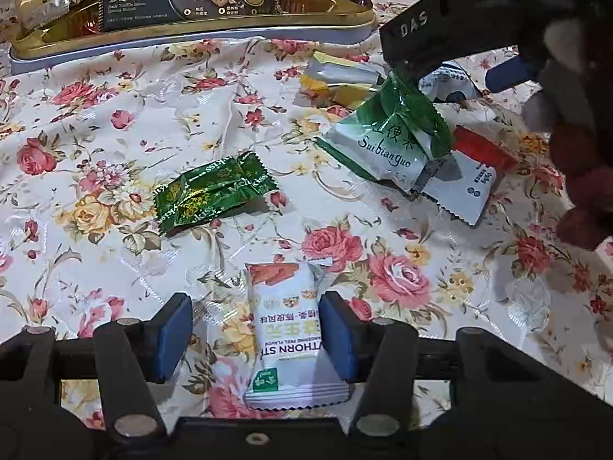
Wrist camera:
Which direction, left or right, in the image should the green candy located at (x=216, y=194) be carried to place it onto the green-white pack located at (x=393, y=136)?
right
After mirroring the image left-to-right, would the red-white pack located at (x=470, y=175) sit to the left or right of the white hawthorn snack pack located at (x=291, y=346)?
left
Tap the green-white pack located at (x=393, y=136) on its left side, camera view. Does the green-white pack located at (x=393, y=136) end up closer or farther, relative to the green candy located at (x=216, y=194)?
farther
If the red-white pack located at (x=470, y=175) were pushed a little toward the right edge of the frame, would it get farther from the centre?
yes
